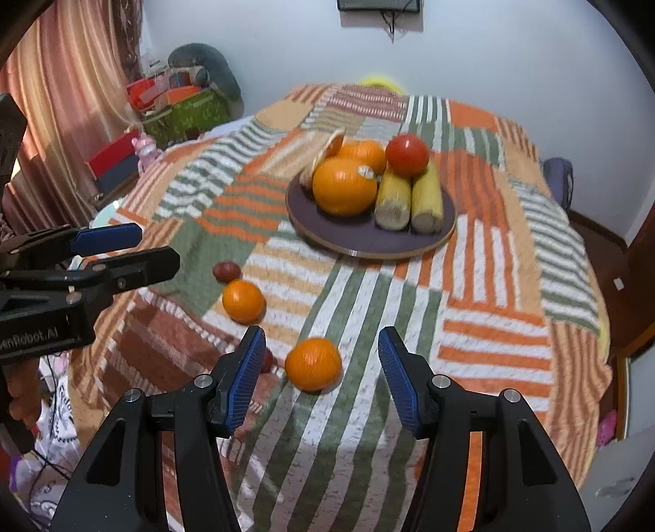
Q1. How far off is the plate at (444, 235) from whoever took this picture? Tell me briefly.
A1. It's about 22.9 centimetres away.

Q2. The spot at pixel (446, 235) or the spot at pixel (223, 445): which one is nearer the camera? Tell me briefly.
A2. Looks like the spot at pixel (223, 445).

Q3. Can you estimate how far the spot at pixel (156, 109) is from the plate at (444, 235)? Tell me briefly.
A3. approx 168.1 centimetres

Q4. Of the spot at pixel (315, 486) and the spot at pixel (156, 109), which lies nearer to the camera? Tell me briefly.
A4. I'd say the spot at pixel (315, 486).

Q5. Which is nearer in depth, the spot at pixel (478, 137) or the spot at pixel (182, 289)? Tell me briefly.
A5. The spot at pixel (182, 289) is nearer.

